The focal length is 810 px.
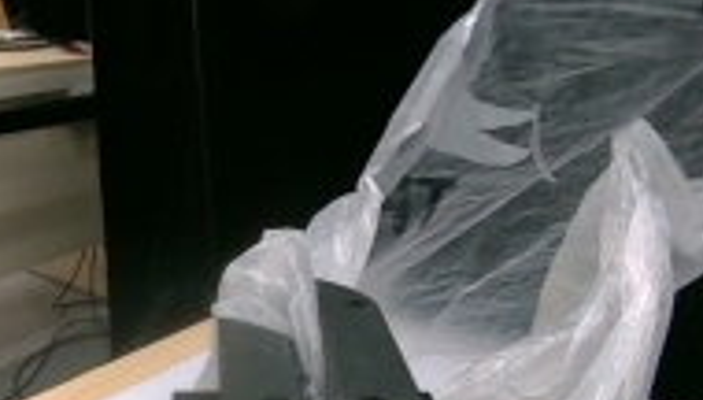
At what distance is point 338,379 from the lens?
8.4 centimetres

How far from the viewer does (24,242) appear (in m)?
1.949

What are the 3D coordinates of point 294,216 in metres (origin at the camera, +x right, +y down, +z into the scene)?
(-0.122, 0.035, 1.661)

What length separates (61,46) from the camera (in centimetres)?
220.9

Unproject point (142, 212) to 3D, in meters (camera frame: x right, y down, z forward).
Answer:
(-0.444, 0.025, 1.668)

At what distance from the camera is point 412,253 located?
182mm

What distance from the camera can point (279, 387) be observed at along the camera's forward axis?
85 mm

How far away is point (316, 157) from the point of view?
5.298ft

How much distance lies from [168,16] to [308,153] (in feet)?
1.239

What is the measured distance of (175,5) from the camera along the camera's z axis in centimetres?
155.2

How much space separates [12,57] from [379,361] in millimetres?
2107

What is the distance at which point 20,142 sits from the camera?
1883 mm

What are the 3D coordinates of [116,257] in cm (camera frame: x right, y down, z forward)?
(-51.3, 12.2, 170.1)

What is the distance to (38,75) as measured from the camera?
5.565 feet

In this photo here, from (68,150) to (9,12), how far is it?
577mm

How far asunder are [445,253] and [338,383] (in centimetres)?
10.2
